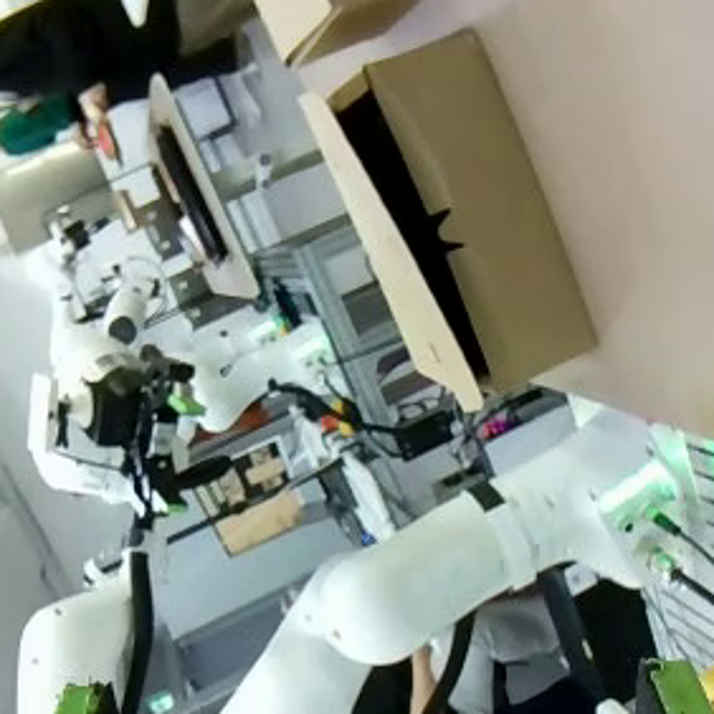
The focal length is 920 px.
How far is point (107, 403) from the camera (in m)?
0.899
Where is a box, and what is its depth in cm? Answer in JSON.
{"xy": [419, 140], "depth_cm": 57.7}
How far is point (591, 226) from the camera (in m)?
0.566
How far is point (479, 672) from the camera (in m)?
2.879
